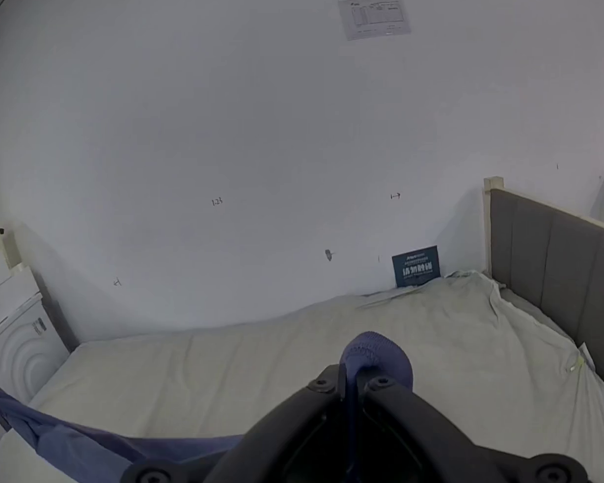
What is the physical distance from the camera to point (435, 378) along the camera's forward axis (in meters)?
0.523

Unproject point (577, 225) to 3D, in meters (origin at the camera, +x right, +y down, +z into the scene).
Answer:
(0.570, -0.037, 0.384)

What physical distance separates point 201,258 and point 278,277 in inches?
12.20

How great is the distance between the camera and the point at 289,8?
737 mm

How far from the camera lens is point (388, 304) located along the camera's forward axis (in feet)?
2.904

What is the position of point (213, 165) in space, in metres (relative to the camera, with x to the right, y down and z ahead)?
(-0.316, -0.262, 0.936)

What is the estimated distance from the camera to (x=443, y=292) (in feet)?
2.722

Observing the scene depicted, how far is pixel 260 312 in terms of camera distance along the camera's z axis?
1.093m

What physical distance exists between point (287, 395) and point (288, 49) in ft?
3.366

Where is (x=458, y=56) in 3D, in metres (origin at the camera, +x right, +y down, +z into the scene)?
(0.510, -0.657, 0.721)

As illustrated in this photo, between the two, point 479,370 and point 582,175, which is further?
point 582,175

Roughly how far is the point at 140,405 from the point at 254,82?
1087 millimetres

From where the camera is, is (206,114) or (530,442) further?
(206,114)

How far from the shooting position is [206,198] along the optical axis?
0.975m

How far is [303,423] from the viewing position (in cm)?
6.6

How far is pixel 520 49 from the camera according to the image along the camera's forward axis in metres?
0.659

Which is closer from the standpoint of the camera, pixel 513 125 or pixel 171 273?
pixel 513 125

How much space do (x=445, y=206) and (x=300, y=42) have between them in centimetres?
76.3

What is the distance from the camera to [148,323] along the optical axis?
1.181 m

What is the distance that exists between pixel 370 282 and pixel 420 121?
606mm

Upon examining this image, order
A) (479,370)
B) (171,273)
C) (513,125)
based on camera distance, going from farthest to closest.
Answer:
(171,273) → (513,125) → (479,370)

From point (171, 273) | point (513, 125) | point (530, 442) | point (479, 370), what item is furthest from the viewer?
point (171, 273)

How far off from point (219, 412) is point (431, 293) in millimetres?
742
